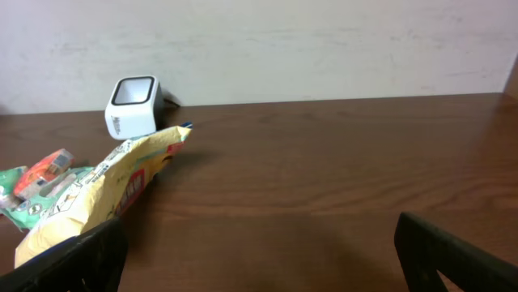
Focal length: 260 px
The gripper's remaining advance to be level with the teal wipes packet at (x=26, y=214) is 16 centimetres.
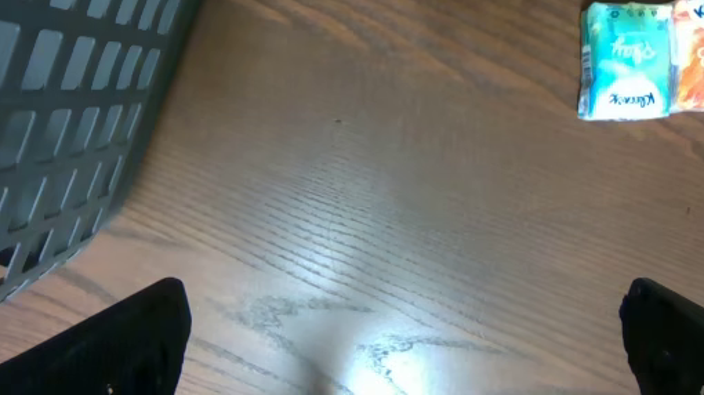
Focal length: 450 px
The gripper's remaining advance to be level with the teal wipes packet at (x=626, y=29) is 22 centimetres.
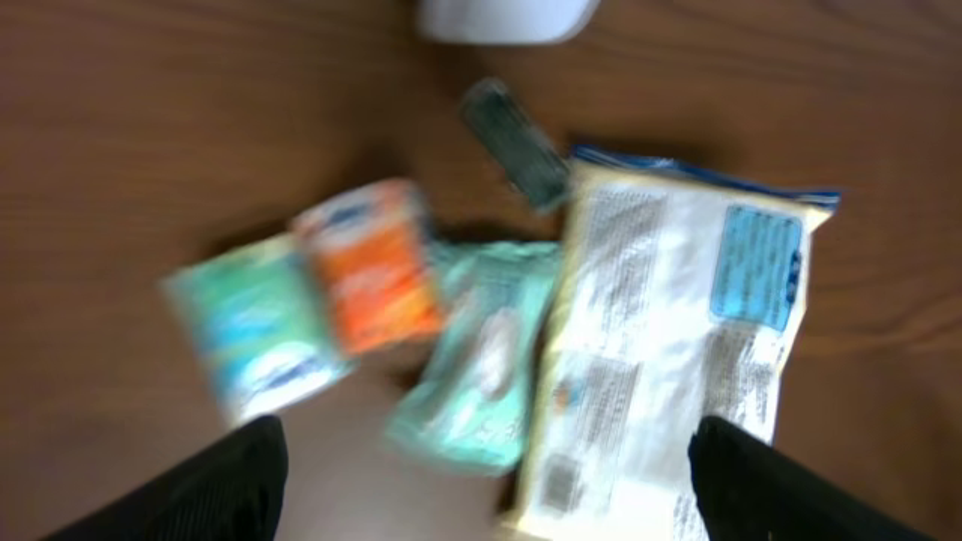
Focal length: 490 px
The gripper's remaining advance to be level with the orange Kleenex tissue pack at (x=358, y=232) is 14 centimetres.
